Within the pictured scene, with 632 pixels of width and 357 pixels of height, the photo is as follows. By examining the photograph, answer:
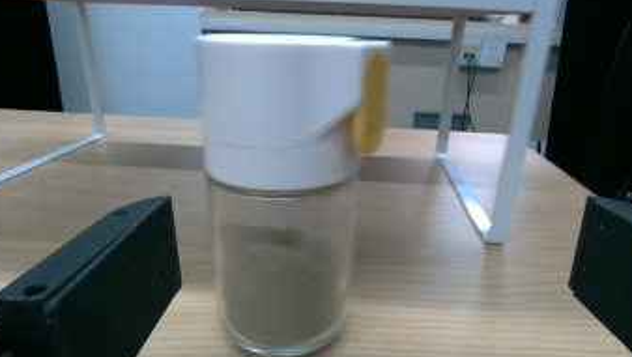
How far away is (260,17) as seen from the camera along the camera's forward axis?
1.32m

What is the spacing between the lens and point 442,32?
1.24 m

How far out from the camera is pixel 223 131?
0.418 ft

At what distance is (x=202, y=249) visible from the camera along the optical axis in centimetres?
23.3

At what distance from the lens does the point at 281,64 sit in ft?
0.37

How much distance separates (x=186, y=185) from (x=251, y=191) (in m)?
0.22

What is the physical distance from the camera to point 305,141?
0.12 metres

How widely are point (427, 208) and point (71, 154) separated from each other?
13.82 inches

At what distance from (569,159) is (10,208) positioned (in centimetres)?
128.5

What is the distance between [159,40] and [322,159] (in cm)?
150.3

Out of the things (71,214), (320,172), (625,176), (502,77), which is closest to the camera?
(320,172)

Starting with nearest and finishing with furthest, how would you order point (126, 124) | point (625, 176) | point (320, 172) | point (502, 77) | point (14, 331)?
1. point (14, 331)
2. point (320, 172)
3. point (126, 124)
4. point (625, 176)
5. point (502, 77)

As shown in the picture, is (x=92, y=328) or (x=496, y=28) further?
(x=496, y=28)

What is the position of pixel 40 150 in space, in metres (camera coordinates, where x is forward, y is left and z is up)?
(0.430, 0.282, 0.029)

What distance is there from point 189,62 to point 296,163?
1.46 meters

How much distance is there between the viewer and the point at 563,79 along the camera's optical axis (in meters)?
1.07

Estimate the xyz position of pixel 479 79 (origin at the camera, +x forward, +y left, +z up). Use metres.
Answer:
(1.321, -0.544, 0.329)

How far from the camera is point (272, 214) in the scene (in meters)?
0.13

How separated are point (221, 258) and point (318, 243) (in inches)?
1.46

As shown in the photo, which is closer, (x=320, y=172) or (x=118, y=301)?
(x=118, y=301)

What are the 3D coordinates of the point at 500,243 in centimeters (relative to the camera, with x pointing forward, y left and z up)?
(23.5, -10.9, -3.9)

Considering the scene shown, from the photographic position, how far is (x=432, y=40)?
1288mm

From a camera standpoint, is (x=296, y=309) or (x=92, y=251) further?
(x=296, y=309)
